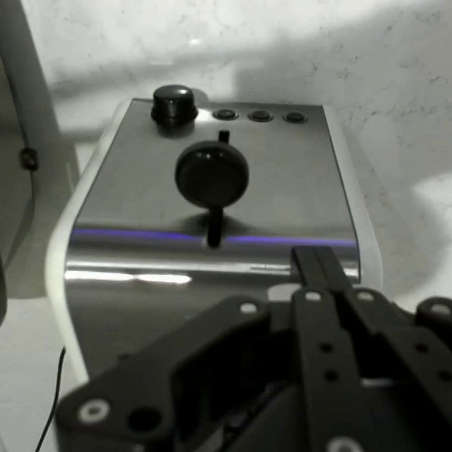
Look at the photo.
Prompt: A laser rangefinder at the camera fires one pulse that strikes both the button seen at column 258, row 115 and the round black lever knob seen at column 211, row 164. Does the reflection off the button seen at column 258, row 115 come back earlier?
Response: no

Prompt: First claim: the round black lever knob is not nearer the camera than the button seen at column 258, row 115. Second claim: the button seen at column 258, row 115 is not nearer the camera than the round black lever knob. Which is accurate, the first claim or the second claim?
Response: the second claim

